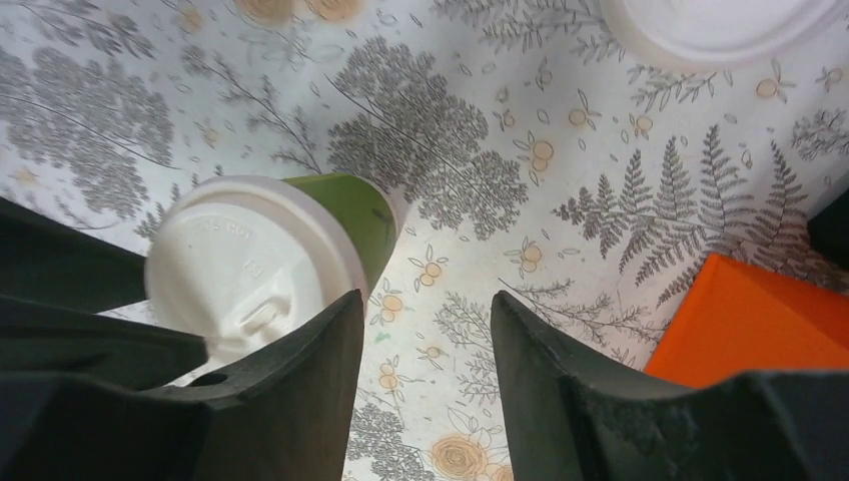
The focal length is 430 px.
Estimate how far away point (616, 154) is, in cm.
23.1
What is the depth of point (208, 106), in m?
0.267
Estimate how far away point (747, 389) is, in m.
0.034
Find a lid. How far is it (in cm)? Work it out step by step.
Pixel: (685, 34)
Edge pixels: (614, 35), (814, 35)
Size in pixels = 814 - 614 = 200 px
True size: about 9.0 cm
Depth = focal length * true size / size in pixels = 430 * 9.0 / 200 = 19.4 cm
